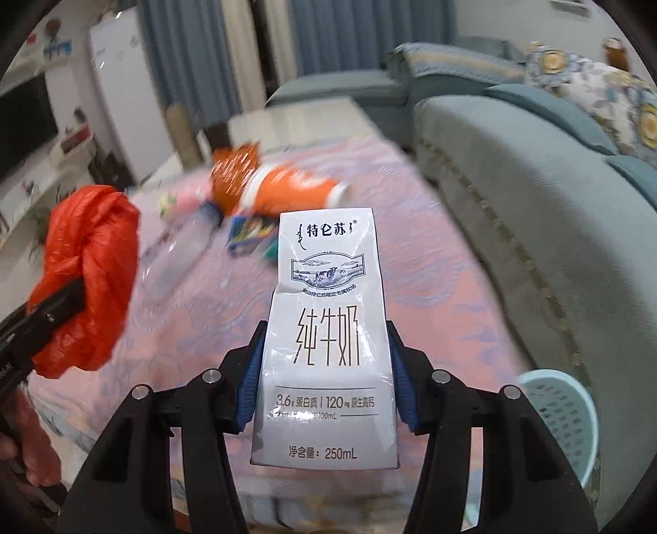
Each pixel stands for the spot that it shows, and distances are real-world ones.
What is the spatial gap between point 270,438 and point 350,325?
0.058 metres

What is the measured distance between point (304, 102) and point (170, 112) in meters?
0.713

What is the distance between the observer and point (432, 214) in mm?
295

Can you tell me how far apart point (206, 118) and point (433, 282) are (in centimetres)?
249.9

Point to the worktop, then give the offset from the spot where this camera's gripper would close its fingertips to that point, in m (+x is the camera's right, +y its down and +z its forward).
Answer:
(431, 288), offset (0.096, -0.017, 0.093)

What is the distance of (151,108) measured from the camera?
142.1 cm

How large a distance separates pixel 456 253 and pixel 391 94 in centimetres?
117.9

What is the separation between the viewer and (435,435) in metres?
0.053

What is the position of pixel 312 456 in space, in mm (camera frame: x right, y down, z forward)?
(-5, 68, 72)

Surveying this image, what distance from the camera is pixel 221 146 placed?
1.807ft

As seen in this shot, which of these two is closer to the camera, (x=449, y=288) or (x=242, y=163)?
(x=449, y=288)

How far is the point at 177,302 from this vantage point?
0.254 meters

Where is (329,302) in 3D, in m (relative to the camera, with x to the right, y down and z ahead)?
(0.001, 0.016, 0.116)

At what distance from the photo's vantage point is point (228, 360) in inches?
3.42

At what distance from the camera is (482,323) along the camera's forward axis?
0.615 feet

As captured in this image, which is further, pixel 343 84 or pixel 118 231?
pixel 343 84

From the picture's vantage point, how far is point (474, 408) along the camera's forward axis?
0.201 feet

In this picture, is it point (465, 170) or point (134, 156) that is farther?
point (134, 156)
